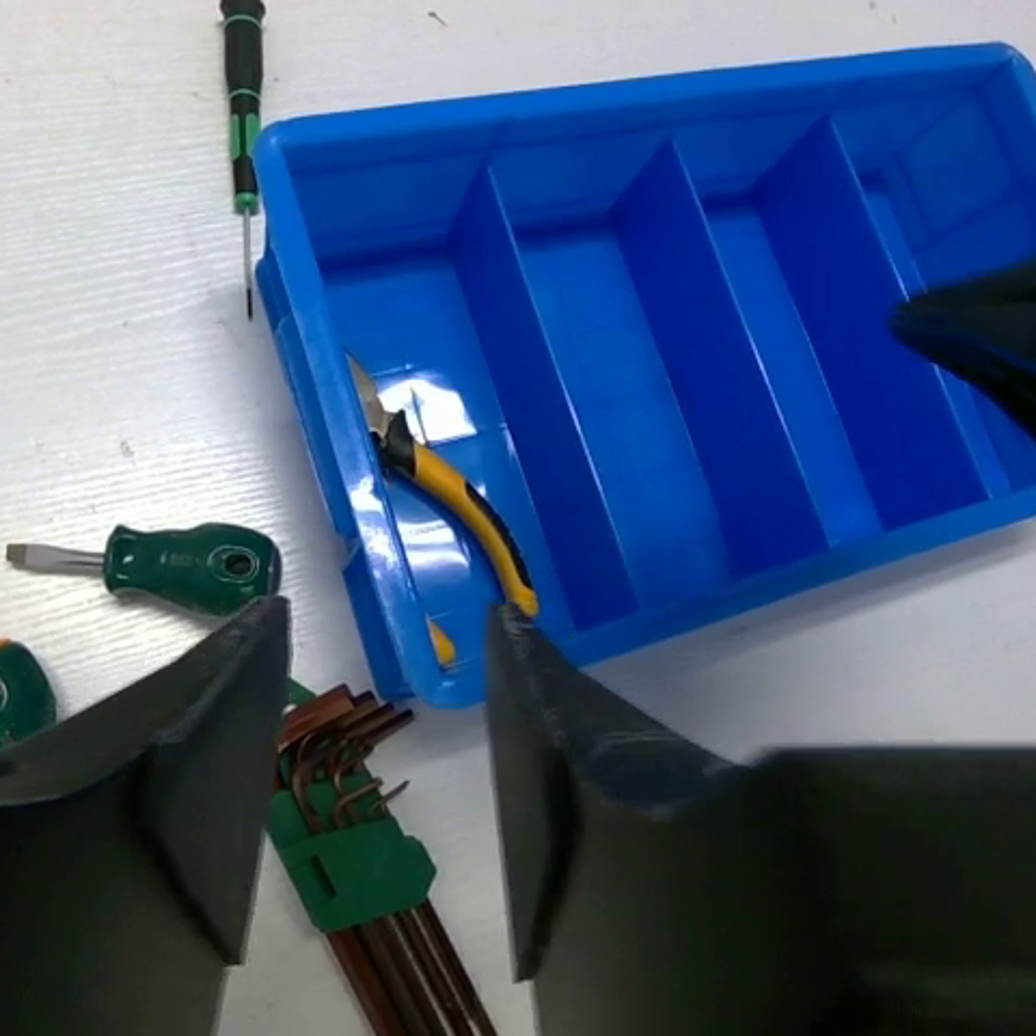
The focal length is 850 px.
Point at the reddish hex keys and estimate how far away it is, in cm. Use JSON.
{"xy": [367, 866], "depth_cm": 29.6}
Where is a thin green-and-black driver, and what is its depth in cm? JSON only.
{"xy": [240, 119], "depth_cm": 35.9}
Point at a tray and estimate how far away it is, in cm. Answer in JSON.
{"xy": [754, 283], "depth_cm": 40.7}
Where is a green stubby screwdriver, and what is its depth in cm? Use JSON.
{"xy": [182, 566], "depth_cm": 29.3}
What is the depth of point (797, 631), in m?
0.37
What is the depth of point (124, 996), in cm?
7.5
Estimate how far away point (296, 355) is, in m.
0.28
